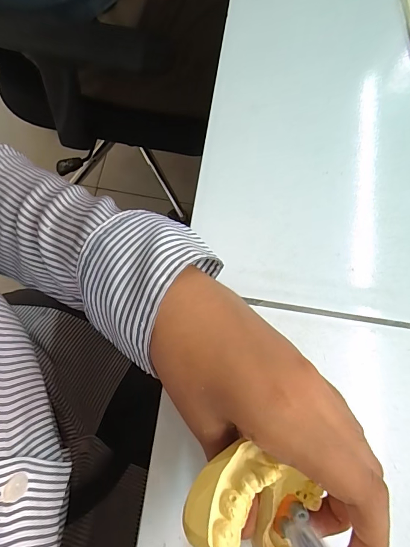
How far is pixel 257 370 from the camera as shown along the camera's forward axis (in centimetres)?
14.3

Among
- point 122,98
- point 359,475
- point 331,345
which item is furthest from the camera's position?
point 122,98

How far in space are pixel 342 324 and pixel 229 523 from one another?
12.6cm

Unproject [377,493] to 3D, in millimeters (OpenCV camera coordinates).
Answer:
(63, 80, 128)

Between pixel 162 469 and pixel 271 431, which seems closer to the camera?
pixel 271 431

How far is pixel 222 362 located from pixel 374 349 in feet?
0.38

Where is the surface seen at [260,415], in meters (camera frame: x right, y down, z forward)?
(0.022, 0.055, 0.136)

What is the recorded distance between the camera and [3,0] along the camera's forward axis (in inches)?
18.71

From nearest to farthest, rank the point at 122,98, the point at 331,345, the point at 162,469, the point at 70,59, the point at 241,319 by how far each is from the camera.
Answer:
the point at 241,319 → the point at 162,469 → the point at 331,345 → the point at 70,59 → the point at 122,98

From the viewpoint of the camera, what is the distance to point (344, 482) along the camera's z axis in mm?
128

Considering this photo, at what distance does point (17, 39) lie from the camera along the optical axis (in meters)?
0.43

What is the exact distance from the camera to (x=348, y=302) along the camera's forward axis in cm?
21.6

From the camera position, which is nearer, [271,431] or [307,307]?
[271,431]

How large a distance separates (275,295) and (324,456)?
10.1 cm

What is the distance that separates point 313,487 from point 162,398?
86 mm

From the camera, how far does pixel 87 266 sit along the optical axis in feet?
0.58

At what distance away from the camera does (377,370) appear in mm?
206

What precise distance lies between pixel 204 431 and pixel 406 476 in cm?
12.2

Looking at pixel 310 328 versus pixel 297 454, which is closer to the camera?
pixel 297 454

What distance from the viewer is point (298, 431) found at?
0.13 meters

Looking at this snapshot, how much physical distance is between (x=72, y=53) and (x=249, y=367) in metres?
0.48

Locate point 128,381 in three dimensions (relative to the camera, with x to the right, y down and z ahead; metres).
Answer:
(-0.093, 0.131, 0.423)

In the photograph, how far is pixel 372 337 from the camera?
8.28 inches
